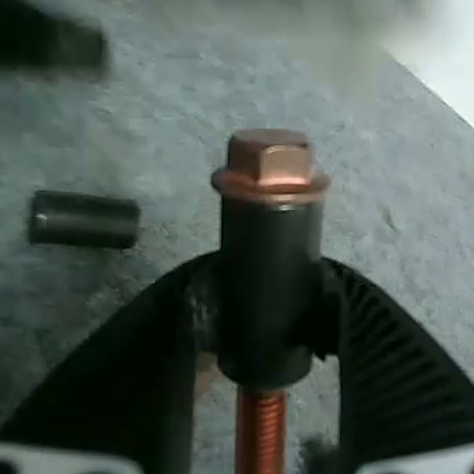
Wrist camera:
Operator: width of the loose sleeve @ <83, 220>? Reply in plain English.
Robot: About 17 millimetres, judging by the image.
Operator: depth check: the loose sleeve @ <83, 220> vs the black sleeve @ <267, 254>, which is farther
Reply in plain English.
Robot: The loose sleeve is the farther one.
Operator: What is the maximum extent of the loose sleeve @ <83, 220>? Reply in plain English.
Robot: It comes to about 34 millimetres.
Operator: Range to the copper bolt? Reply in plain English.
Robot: Close to 110 millimetres.
